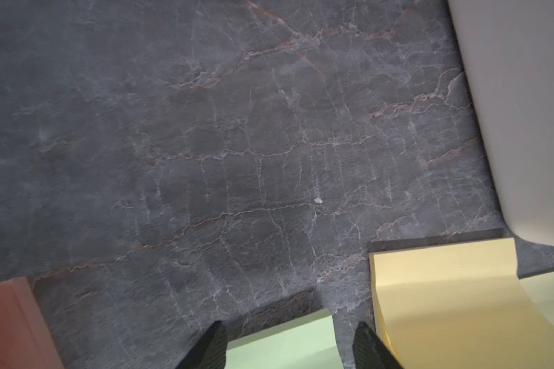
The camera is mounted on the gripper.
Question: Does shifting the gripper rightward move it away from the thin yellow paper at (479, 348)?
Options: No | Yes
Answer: No

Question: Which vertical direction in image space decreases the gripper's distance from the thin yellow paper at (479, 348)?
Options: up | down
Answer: down

